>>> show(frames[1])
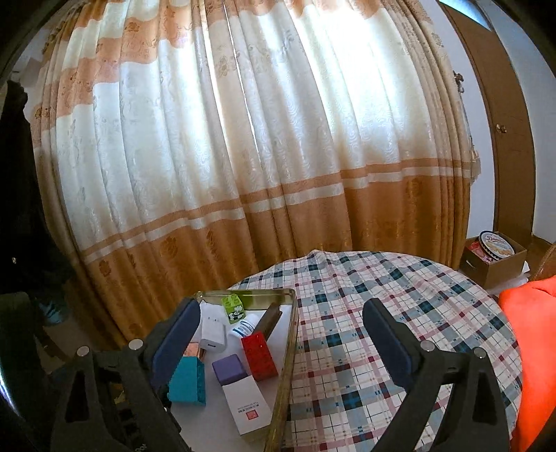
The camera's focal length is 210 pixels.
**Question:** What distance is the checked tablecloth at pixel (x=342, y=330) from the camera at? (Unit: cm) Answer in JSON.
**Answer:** {"value_cm": 30.1}

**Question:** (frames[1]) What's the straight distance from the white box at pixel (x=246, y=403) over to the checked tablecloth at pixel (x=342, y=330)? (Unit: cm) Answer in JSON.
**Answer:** {"value_cm": 18.4}

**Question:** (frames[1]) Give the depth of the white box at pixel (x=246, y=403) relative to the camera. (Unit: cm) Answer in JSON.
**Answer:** {"value_cm": 17.6}

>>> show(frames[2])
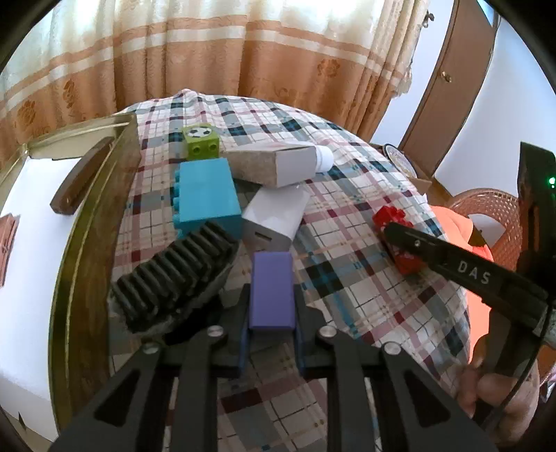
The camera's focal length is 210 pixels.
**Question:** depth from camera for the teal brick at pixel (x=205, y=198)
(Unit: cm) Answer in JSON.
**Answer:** {"value_cm": 13.0}

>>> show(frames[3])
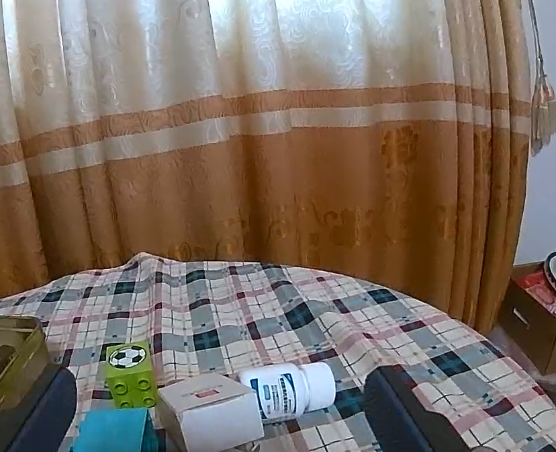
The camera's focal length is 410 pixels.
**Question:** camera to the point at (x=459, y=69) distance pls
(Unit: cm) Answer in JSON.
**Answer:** {"value_cm": 64.5}

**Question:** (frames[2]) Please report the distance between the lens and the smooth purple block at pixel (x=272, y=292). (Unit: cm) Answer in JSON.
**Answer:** {"value_cm": 9.2}

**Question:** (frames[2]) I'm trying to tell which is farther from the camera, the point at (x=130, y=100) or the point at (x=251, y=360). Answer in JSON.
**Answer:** {"value": "point at (x=130, y=100)"}

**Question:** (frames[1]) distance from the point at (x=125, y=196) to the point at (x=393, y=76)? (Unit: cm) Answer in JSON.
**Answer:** {"value_cm": 108.5}

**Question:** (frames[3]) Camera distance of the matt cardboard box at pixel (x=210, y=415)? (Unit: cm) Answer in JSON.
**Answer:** {"value_cm": 17.4}

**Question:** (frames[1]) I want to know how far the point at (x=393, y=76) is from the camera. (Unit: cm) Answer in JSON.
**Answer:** {"value_cm": 52.7}

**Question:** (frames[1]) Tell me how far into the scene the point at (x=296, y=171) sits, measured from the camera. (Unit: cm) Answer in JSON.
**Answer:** {"value_cm": 61.4}

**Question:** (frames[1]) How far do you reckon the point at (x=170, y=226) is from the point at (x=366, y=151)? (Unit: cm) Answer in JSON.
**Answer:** {"value_cm": 75.4}

